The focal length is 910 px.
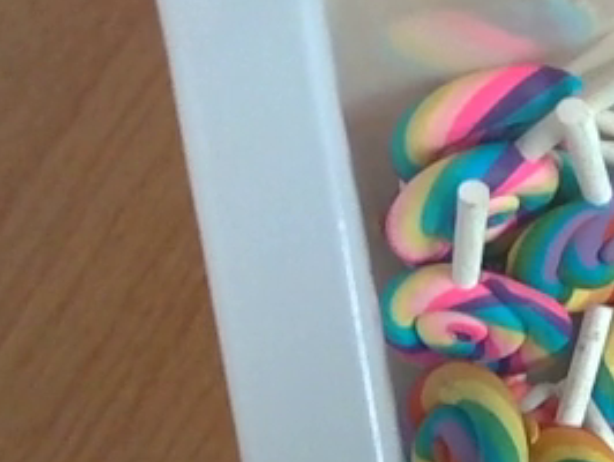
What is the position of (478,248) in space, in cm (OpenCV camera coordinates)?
(2.2, 0.2, 11.6)

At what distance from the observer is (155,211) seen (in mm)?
138

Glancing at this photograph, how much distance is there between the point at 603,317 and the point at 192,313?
0.197 ft

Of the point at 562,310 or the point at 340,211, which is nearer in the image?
the point at 340,211

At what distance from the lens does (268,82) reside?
0.223 feet

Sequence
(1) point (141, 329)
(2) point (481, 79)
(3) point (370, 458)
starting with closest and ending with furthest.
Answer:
(3) point (370, 458) → (2) point (481, 79) → (1) point (141, 329)

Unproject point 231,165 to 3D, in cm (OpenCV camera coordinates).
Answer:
(-0.5, -0.5, 6.8)

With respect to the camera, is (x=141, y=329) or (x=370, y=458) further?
(x=141, y=329)

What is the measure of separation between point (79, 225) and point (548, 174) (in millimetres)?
69

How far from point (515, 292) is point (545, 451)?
2.2cm

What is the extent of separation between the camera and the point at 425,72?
107 millimetres

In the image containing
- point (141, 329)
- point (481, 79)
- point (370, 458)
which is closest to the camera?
point (370, 458)

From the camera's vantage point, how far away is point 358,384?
6.7 centimetres

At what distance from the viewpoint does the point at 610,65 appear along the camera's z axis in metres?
0.114

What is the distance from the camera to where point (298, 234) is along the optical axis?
0.068m

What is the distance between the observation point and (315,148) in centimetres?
6.8

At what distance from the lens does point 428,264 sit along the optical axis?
12.0 centimetres

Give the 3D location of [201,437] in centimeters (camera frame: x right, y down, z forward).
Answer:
(-1.6, 3.1, 13.8)

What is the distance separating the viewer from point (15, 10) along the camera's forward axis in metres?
0.139

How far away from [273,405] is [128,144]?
0.259 ft

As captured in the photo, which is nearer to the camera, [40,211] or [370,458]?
[370,458]

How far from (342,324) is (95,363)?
8.0 centimetres

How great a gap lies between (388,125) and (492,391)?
0.123ft
